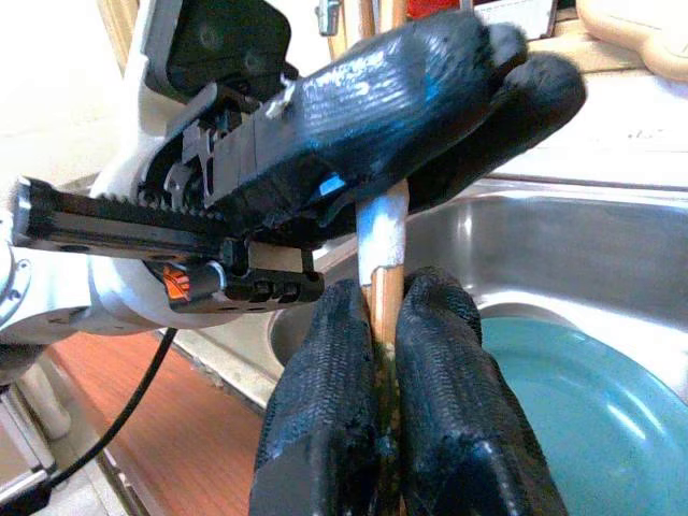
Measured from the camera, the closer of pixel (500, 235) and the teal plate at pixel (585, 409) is the teal plate at pixel (585, 409).
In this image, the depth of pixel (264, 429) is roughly 2.5 in.
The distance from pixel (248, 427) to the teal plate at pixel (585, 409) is 10.5 in.
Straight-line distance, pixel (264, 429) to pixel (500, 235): 19.6 in.
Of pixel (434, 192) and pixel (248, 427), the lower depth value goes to pixel (434, 192).
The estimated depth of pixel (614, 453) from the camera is 12.3 in.
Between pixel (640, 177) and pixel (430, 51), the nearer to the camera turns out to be pixel (430, 51).
